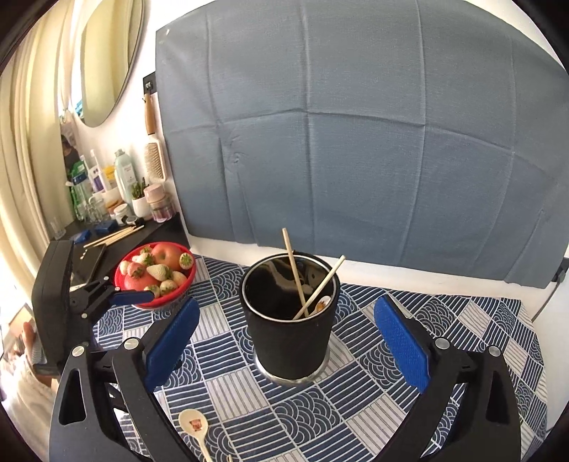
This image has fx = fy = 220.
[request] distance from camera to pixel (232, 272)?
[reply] I'd say 47.1 centimetres.
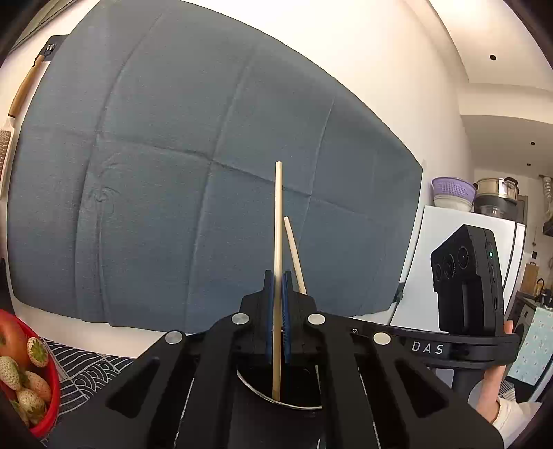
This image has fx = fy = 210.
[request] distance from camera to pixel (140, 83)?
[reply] I'd say 22.2 centimetres.
